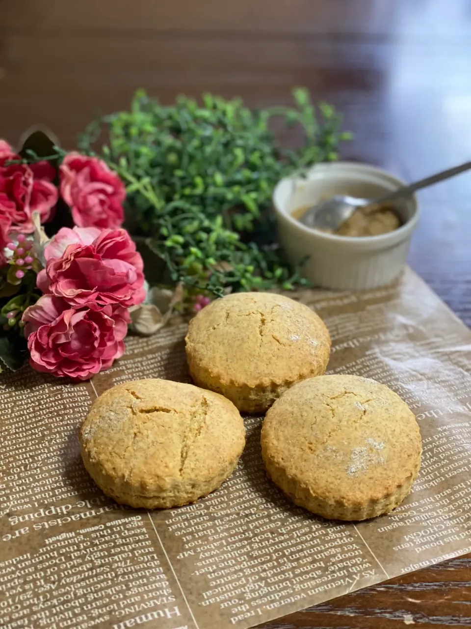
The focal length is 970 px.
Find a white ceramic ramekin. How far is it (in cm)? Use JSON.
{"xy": [336, 248], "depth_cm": 50.7}
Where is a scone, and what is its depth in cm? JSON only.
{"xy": [161, 442], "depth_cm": 39.5}
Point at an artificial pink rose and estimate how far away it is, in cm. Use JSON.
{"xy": [93, 267], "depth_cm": 43.3}
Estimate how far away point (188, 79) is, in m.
0.72
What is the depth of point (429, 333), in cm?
49.1
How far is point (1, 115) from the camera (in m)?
0.65
